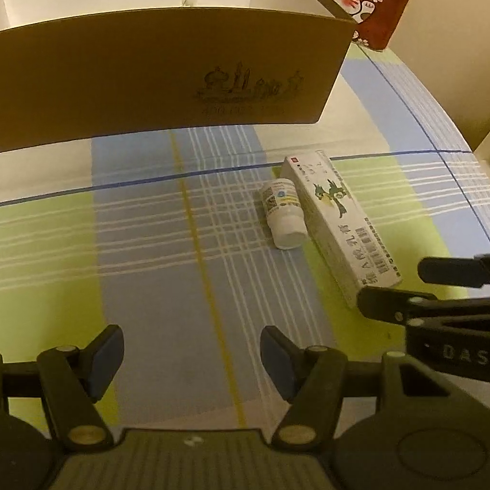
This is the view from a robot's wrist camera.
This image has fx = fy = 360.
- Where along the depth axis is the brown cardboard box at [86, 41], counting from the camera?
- About 209 mm
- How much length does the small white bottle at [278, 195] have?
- About 52 mm
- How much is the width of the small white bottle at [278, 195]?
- About 26 mm
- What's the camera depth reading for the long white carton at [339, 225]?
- About 239 mm
